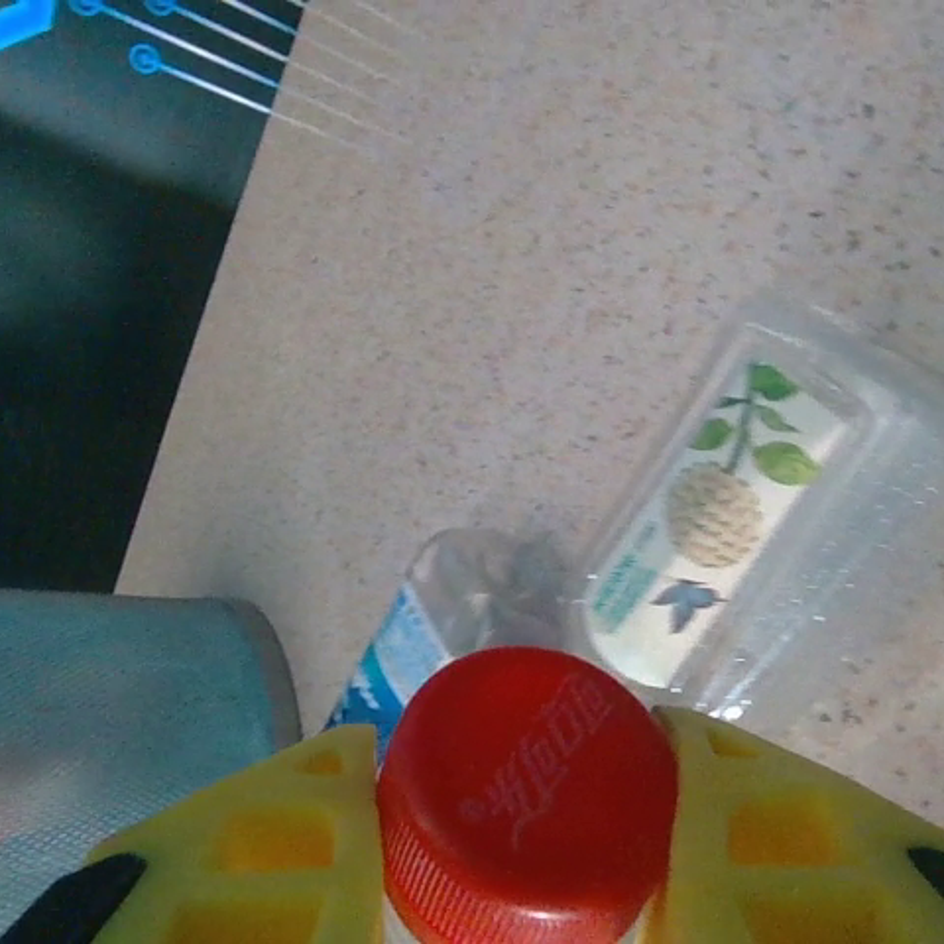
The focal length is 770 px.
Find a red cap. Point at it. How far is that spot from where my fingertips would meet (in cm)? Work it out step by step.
Where the fingertips would meet: pixel (521, 765), depth ≈ 9.3 cm
Red cap: pixel (528, 787), depth ≈ 7.4 cm
Ahead = object depth − fingertip depth = 7.4 − 9.3 = -1.9 cm
Right of the fingertips ≈ 0.0 cm
Down from the fingertips ≈ -0.5 cm
Distance = √(ahead² + right² + down²) = √((-1.9)² + 0.0² + (-0.5)²) = 2.0 cm
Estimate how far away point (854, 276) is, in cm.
20.4
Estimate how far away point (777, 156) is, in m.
0.225
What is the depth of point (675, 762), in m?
0.077
